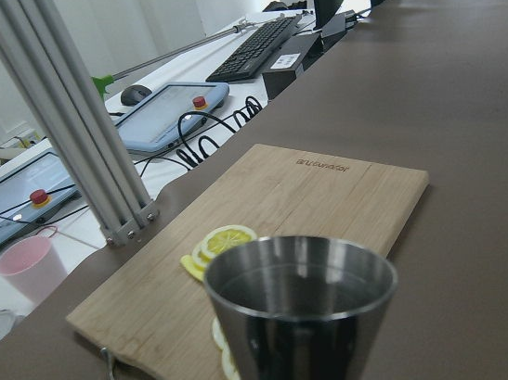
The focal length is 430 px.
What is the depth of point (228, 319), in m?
0.101
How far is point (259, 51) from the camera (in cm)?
120.8
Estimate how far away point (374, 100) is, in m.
0.663
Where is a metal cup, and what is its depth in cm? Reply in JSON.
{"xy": [300, 302], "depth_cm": 12.7}
